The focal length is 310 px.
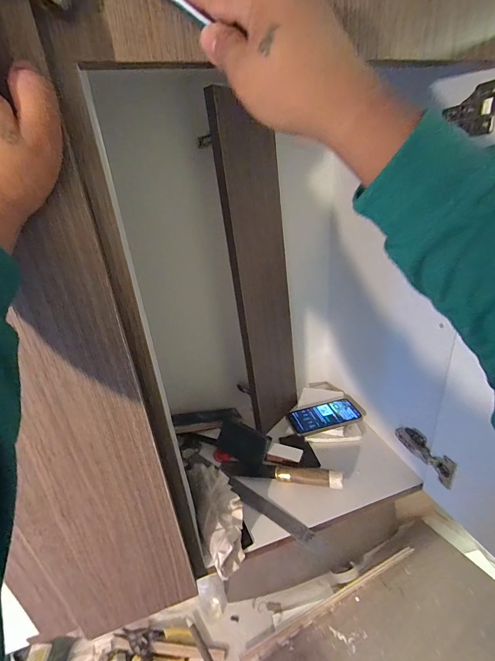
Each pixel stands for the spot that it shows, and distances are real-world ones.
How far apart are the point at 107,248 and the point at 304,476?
0.53 m

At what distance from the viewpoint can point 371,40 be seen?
28.9 cm

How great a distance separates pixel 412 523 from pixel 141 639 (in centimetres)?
88.2

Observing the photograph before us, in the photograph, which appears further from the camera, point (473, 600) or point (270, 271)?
point (473, 600)

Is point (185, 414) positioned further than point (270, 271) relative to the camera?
Yes

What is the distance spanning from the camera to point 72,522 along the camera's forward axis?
36.0 cm

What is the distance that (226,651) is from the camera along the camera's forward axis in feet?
2.86

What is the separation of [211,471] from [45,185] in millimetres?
525

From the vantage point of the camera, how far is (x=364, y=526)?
41.26 inches

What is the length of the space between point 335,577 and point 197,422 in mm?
717

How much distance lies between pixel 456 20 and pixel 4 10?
38.3 centimetres

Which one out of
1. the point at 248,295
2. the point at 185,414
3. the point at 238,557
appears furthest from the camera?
the point at 185,414

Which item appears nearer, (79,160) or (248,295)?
(79,160)

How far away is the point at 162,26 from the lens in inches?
9.42

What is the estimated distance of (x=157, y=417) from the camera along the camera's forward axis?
369 mm

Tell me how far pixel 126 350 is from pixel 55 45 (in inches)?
9.35

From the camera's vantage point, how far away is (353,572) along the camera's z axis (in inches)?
39.03

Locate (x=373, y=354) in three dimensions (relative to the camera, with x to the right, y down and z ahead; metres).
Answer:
(0.279, 0.054, 0.700)

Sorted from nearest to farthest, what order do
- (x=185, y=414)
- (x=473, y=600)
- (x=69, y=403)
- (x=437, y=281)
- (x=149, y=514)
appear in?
1. (x=437, y=281)
2. (x=69, y=403)
3. (x=149, y=514)
4. (x=185, y=414)
5. (x=473, y=600)

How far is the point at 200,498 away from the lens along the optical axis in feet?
1.84

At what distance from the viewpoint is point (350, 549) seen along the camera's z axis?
102.5cm

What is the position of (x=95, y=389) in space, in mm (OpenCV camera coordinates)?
(-150, 58, 310)

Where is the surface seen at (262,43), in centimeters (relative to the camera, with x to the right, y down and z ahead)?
(0.9, -16.8, 18.5)
